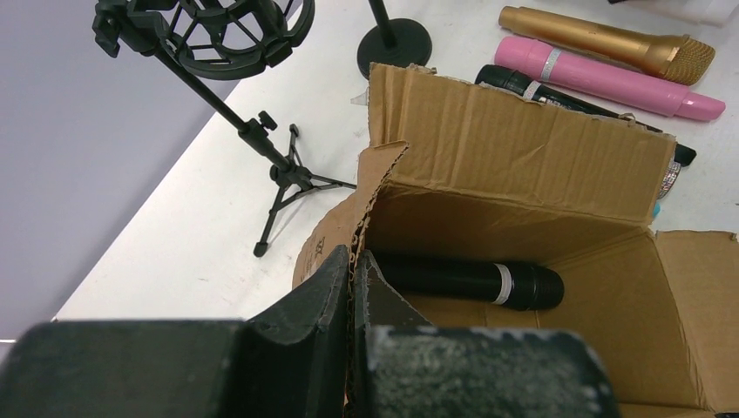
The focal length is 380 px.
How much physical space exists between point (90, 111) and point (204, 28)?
0.382 m

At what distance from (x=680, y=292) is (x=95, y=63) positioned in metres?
0.647

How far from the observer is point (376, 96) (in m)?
0.199

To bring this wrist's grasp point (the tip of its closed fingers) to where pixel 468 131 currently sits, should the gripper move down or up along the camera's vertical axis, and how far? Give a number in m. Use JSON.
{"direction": "up", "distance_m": 0.064}

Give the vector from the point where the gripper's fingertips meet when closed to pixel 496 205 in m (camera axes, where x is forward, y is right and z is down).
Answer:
(0.090, 0.087, -0.022)

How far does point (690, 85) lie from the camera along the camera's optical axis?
0.389m

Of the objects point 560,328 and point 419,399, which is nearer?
point 419,399

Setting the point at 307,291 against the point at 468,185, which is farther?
the point at 468,185

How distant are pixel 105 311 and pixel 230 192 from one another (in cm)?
25.6

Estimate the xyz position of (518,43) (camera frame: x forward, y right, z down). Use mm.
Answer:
(449, 181, -205)

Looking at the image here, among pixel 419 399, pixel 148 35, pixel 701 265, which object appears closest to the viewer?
pixel 419 399

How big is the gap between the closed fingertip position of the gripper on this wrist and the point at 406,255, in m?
0.176

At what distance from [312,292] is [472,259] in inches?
10.26

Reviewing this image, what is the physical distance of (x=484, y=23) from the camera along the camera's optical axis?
52.2 cm

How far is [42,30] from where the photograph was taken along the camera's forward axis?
0.416 m

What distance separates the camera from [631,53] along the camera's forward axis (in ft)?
1.342

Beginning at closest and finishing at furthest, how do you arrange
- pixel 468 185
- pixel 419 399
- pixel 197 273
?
1. pixel 419 399
2. pixel 468 185
3. pixel 197 273

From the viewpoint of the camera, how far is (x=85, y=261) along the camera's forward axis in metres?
0.585

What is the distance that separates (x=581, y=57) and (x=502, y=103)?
0.289 meters

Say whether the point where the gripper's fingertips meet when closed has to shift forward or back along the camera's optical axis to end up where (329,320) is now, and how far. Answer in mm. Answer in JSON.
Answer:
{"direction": "back", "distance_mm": 70}

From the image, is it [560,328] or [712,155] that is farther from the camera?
[712,155]

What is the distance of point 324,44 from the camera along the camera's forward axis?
0.600m

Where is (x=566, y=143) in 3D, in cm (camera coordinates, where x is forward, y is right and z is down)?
(23.6, 12.6, -4.4)

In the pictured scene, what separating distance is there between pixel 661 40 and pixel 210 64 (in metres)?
0.449

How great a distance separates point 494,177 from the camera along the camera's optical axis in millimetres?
231

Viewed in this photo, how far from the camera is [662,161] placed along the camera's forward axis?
0.259 metres

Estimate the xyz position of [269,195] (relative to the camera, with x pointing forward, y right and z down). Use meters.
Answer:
(0.533, -0.138, -0.026)
